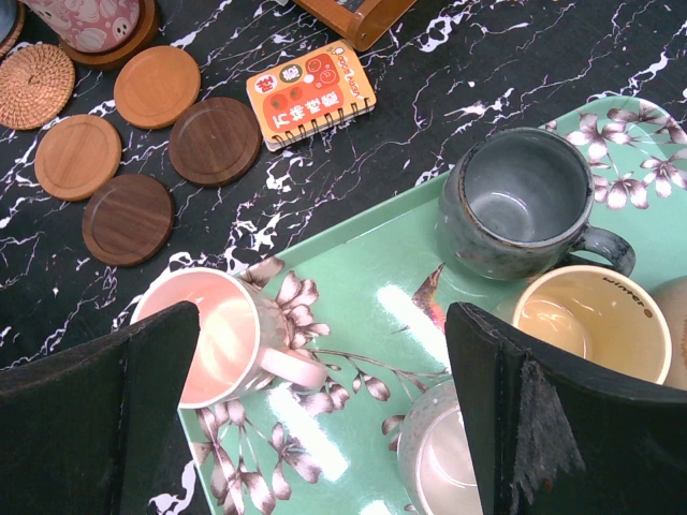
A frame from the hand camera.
**Question:** What distance is there between the tabletop at pixel (451, 64) and the spot at (110, 368)? Roughly is fine. Answer in a sentence.
**Answer:** A straight line from the tabletop at pixel (451, 64) to the spot at (110, 368) would be 385 millimetres long.

**Question:** What's the camera's distance to the tabletop at pixel (451, 64)? Roughly is fine. Answer in a sentence.
**Answer:** The depth at the tabletop at pixel (451, 64) is 382 millimetres.

**Question:** How far is the spot at (213, 421) from me, looking through this camera? Roughly is fine. Answer in a sentence.
**Answer:** From the viewpoint of this photo, the spot at (213, 421) is 336 millimetres away.

**Question:** From the camera's point of view, is the spot at (331, 58) or the spot at (110, 368) farther away? Answer in a sentence.
**Answer:** Of the spot at (110, 368) and the spot at (331, 58), the more remote from the camera is the spot at (331, 58).

**Question:** the depth at the spot at (297, 231)? Roughly is fine. Answer in a sentence.
**Answer:** The depth at the spot at (297, 231) is 367 millimetres.

**Question:** Which is the more distant of the spot at (100, 263) and the spot at (662, 217)? Answer in a sentence.
**Answer:** Depth comparison of the spot at (100, 263) and the spot at (662, 217): the farther is the spot at (100, 263).

**Question:** please estimate depth for the spot at (361, 99)
Roughly is fine. Answer in a sentence.
**Answer:** Looking through the camera, the spot at (361, 99) is about 373 millimetres away.

